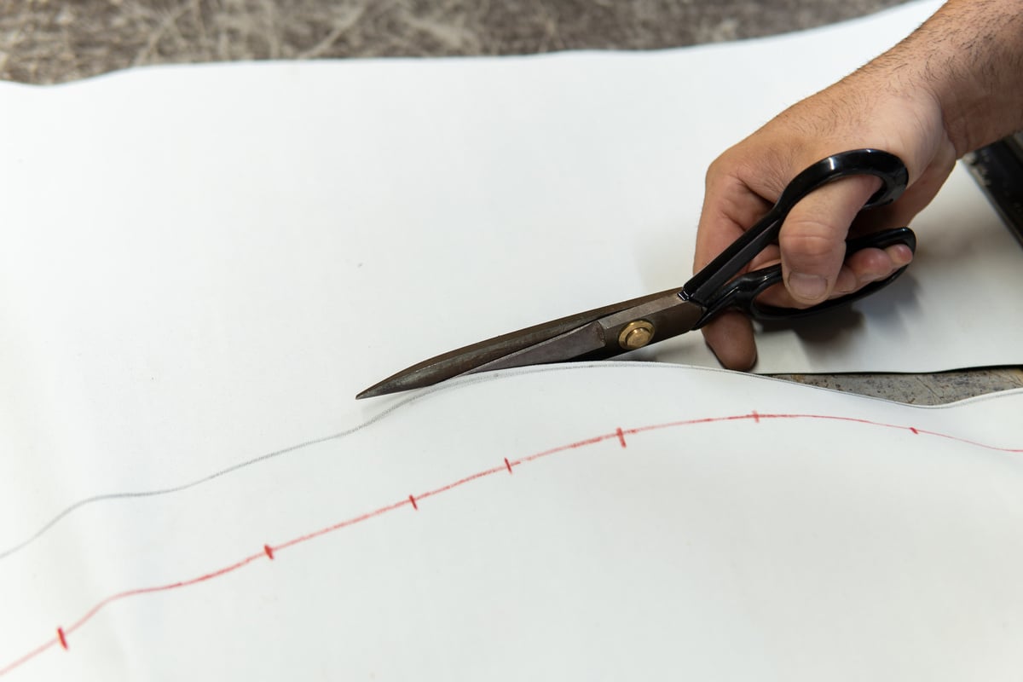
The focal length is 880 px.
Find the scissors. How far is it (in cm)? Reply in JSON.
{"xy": [675, 301], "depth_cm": 37.0}
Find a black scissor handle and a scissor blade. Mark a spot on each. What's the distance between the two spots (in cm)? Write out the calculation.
Black scissor handle: at (773, 276), depth ≈ 37.4 cm
Scissor blade: at (549, 341), depth ≈ 35.7 cm
Offset across the image ≈ 9.9 cm
Depth offset = 37.4 - 35.7 = 1.7 cm
Total distance = √(offset across the image² + depth offset²) = √(9.9² + 1.7²) = 10.0 cm
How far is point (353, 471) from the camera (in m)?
0.341
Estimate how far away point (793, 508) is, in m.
0.333
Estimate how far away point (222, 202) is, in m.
0.419
